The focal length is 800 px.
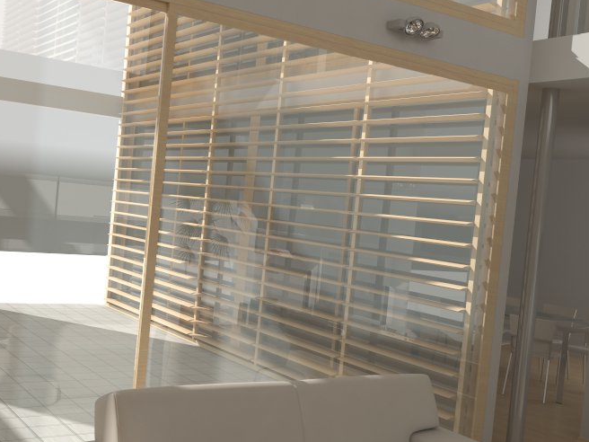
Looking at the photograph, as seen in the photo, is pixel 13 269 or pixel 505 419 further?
pixel 505 419

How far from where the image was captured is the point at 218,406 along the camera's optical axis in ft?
11.4

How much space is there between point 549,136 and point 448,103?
98cm

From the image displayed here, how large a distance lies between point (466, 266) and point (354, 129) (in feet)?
4.39

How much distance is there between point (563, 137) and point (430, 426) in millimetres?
5409

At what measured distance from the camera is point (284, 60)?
452 cm

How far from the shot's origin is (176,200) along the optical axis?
421 cm

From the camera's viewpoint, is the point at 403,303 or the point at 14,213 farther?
the point at 403,303

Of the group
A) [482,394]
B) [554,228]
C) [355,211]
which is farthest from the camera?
[554,228]

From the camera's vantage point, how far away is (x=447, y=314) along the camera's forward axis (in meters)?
5.37

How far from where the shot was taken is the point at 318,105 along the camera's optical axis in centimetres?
467

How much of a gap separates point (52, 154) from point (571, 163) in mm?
8870

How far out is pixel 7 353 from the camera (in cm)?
380

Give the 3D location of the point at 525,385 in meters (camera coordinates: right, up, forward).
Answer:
(1.69, -1.20, 5.78)

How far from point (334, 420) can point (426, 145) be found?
6.92 ft

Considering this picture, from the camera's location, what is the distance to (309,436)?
12.0 feet

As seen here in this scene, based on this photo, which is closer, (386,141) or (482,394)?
(386,141)

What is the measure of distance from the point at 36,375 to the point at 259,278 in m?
1.31

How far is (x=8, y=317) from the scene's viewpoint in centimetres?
379

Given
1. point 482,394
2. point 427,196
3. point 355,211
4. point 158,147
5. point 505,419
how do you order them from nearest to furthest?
point 158,147, point 355,211, point 427,196, point 482,394, point 505,419

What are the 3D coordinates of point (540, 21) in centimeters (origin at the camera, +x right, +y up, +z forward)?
(310, 252, 1004)

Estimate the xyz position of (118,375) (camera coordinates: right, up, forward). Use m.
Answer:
(-0.91, -0.80, 4.12)

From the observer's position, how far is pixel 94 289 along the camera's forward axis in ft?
13.2
